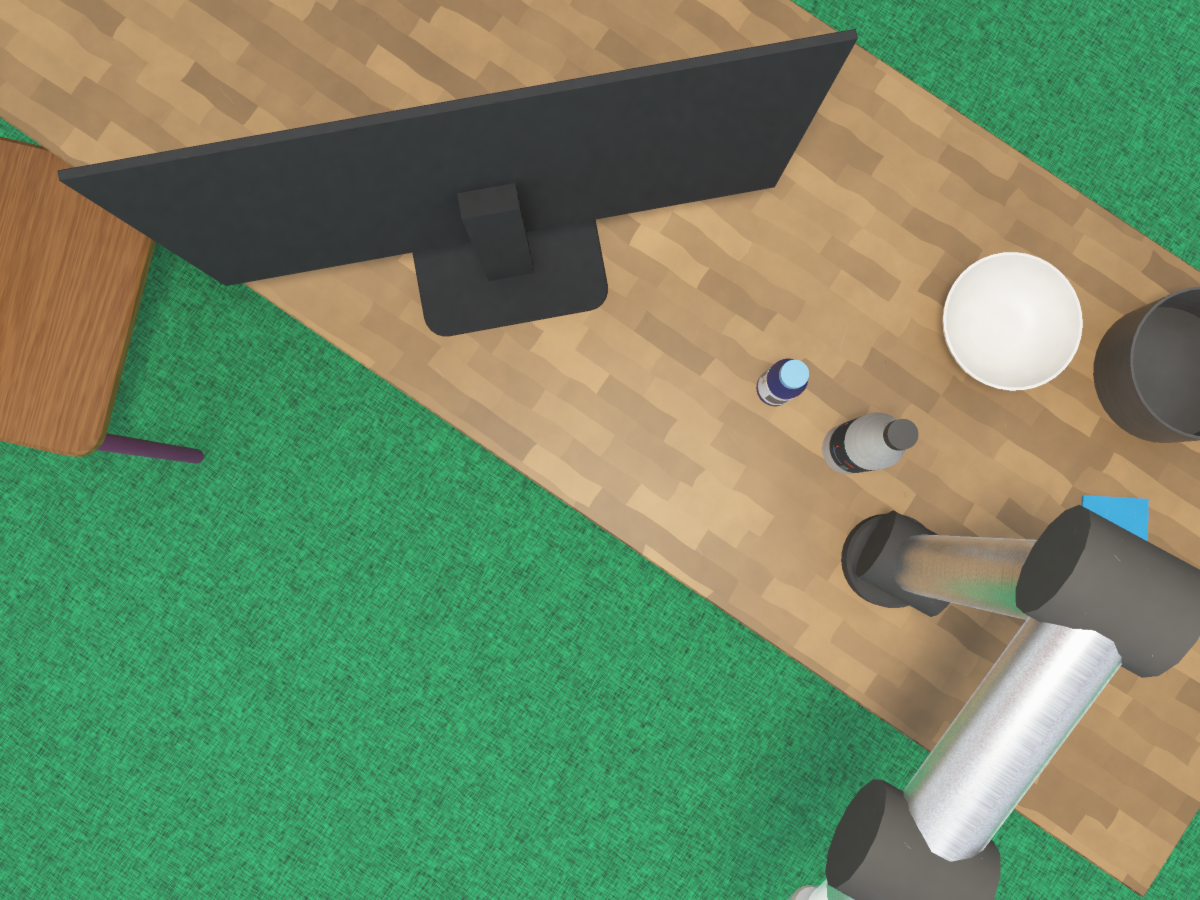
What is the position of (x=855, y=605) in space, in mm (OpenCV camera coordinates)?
(298, 182, 1285)

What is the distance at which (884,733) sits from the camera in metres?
2.046

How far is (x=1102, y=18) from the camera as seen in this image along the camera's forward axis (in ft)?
7.000

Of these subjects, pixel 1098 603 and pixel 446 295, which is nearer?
pixel 1098 603

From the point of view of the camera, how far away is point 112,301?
5.316 feet

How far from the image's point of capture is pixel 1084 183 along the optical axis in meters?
2.113

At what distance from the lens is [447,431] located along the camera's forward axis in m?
2.074

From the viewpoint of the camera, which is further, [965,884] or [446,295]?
[446,295]

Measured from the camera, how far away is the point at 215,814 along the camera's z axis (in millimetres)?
2027

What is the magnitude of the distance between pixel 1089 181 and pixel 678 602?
1130 millimetres

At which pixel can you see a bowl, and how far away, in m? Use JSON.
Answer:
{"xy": [1012, 321], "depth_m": 1.303}

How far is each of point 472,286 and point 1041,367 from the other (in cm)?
66.9

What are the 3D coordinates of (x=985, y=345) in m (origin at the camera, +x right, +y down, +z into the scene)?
(0.456, -0.124, 1.301)

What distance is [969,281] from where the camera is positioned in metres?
1.282

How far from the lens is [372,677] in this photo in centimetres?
204.4

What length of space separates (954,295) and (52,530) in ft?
5.466

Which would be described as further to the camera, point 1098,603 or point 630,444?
point 630,444

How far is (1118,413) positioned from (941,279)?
0.835ft
